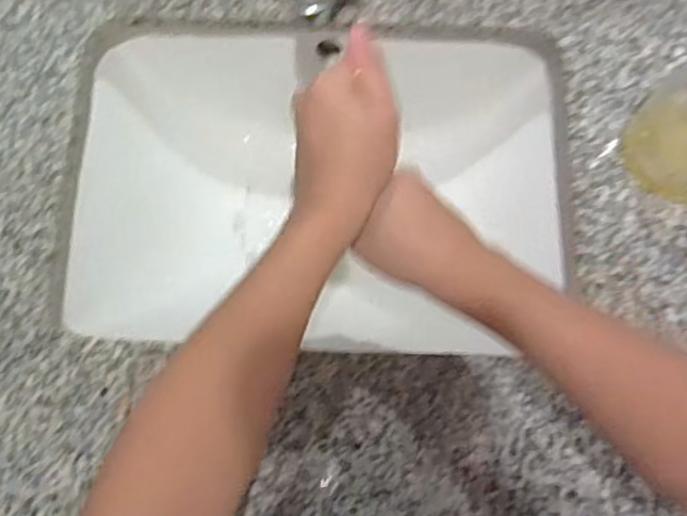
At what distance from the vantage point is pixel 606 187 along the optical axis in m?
0.53

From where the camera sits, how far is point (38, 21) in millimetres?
559

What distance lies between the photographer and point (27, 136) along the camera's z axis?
0.53m

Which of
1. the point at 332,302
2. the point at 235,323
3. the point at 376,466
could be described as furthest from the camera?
the point at 332,302

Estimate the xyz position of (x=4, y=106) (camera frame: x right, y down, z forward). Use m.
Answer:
(-0.272, -0.122, 0.539)

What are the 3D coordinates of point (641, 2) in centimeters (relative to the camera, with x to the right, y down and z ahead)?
(24.7, -21.2, 57.0)

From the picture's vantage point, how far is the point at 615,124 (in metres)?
0.54

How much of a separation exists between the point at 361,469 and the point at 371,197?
195 millimetres

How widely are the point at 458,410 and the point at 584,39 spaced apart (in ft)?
1.05

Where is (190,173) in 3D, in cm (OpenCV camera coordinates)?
(-15.5, -8.5, 68.0)

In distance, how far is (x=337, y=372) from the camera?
0.48 metres

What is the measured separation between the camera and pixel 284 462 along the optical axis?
0.47 m

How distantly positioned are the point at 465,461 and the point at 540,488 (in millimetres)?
53

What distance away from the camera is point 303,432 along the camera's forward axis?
1.553 ft

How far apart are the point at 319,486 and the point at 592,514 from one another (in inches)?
7.32

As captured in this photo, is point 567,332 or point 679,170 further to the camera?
point 679,170

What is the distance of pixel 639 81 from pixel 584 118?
0.06 meters

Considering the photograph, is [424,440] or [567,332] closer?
[567,332]

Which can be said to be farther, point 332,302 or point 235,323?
point 332,302

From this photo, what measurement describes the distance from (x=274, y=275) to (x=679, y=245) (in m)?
0.33

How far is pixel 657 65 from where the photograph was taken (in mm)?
554

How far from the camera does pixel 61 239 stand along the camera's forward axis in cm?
52.6

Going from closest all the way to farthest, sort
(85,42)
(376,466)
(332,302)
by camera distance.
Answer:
(376,466)
(85,42)
(332,302)
